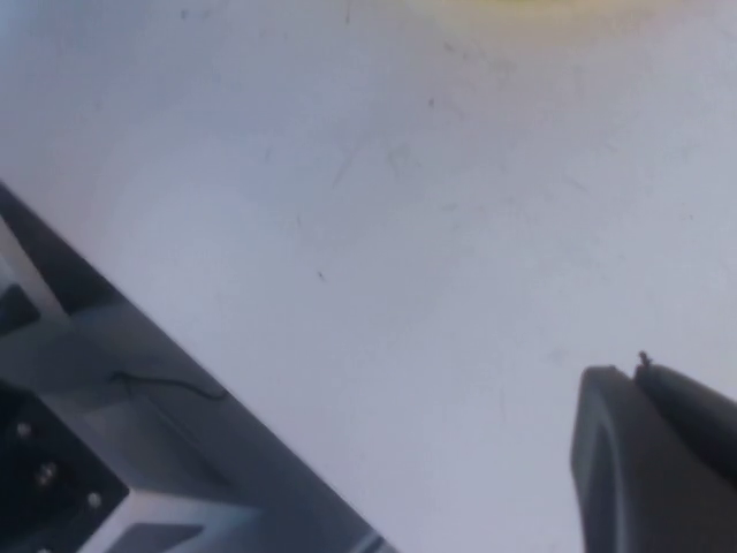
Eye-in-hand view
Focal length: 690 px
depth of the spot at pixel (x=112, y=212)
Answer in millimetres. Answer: 348 mm
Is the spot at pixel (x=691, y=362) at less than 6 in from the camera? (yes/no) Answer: no
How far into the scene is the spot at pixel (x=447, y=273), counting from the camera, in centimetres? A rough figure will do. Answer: 31 cm
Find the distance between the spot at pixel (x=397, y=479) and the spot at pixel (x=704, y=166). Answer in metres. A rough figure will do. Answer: 0.18 m
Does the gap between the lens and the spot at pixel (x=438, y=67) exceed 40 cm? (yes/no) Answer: no
